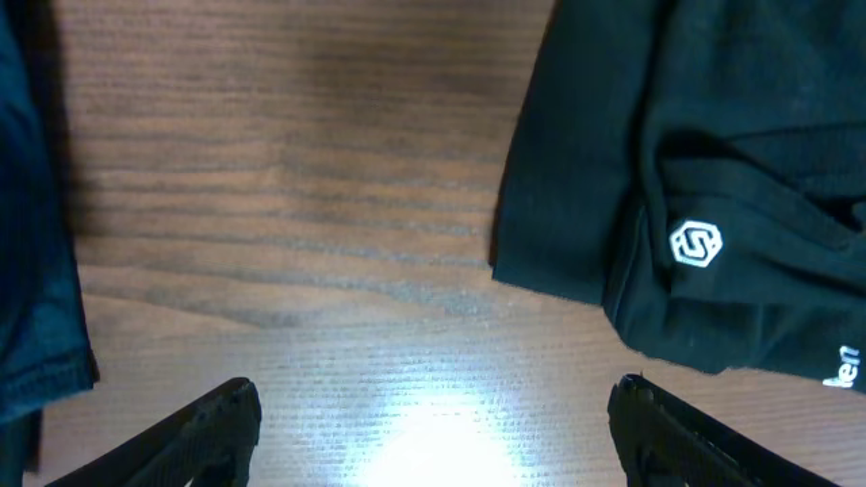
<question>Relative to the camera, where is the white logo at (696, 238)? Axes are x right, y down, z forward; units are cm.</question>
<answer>(10.1, -0.2, 16.9)</answer>
